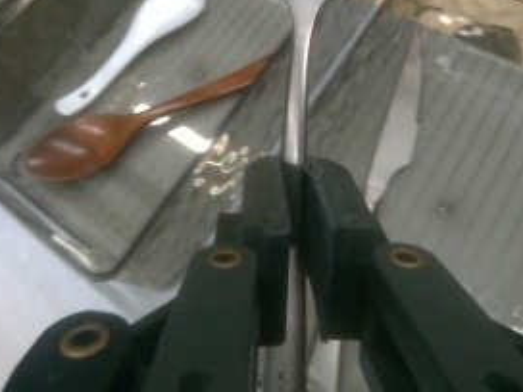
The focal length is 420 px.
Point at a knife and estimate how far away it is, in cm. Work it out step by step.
Position in the image: (400, 125)
Edge pixels: (385, 118), (418, 128)
Size in the image = √((418 − 385)² + (128 − 118)²) = 34 px
Real size ≈ 2.0 cm
Distance = focal length × real size ÷ size in the image = 420 × 2.0 ÷ 34 = 24.7 cm
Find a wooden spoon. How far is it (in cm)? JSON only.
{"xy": [74, 152], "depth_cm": 25.9}
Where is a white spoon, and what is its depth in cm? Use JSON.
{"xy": [172, 6], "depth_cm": 29.9}
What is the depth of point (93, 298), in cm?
24.7
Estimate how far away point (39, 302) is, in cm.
25.1
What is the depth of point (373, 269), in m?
0.067
